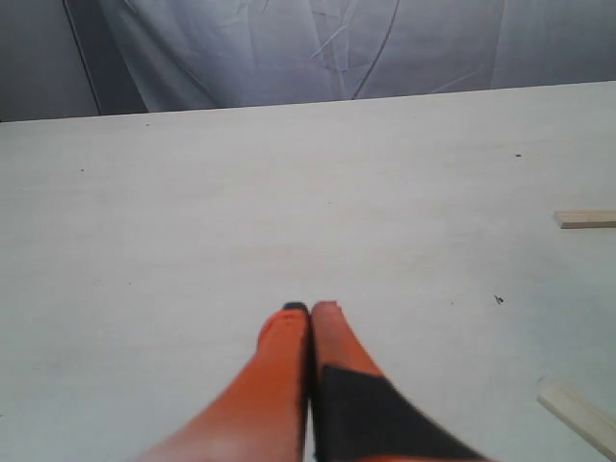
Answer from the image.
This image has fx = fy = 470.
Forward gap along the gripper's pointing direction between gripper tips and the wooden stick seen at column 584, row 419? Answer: 0.11 metres.
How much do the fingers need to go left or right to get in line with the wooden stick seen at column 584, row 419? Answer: 0.16 metres to the right.
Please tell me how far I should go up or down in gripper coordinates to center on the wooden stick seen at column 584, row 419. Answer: 0.13 metres down.
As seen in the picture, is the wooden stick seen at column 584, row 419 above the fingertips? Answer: No.
